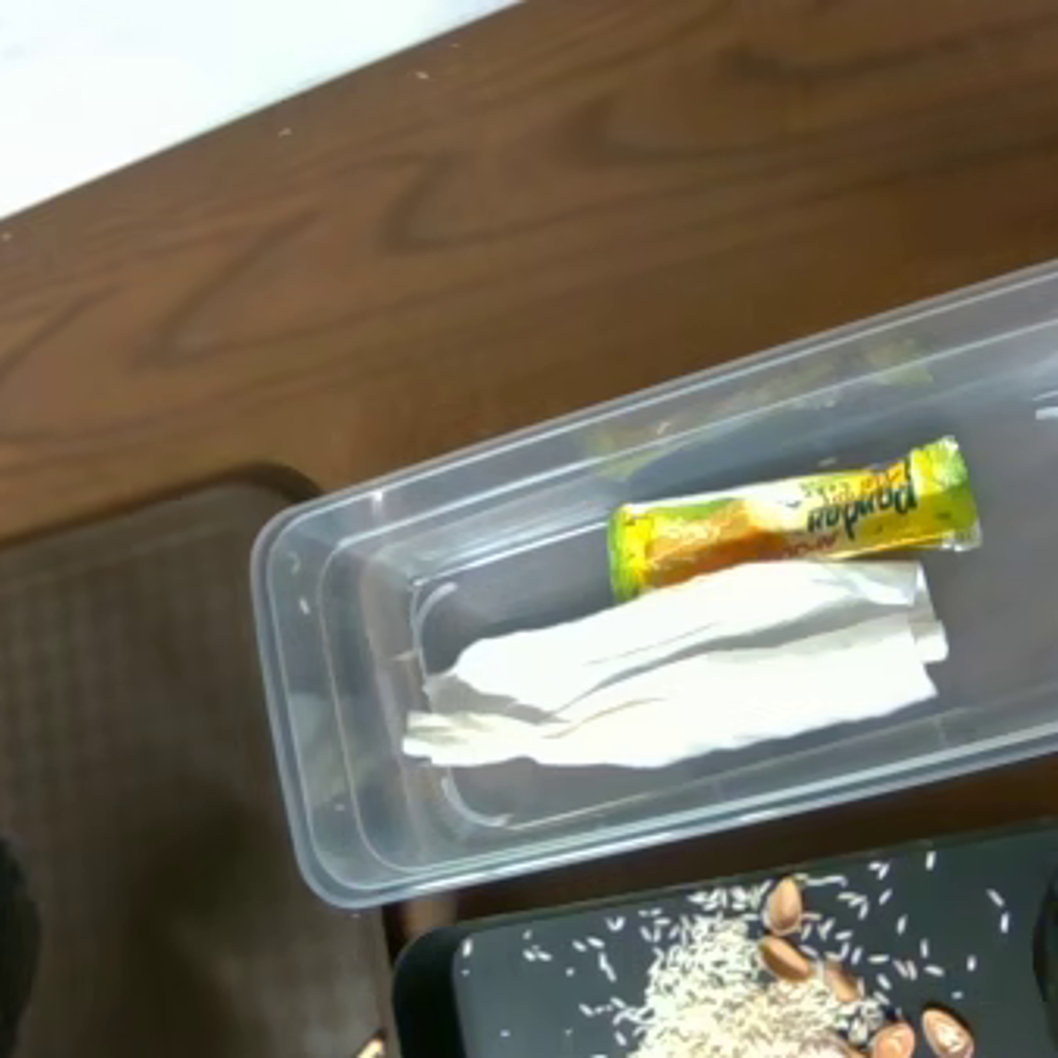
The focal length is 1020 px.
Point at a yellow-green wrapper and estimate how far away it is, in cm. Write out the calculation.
Location: (890, 505)
Edges: (613, 544), (969, 490)
Size in pixels = √((969 - 613)² + (544 - 490)²) = 360 px
Actual size ≈ 12.8 cm
Depth = focal length · actual size / size in pixels = 1020 · 12.8 / 360 = 36.3 cm
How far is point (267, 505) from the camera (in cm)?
45.9
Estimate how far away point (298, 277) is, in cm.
47.7
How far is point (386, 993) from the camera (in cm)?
40.8
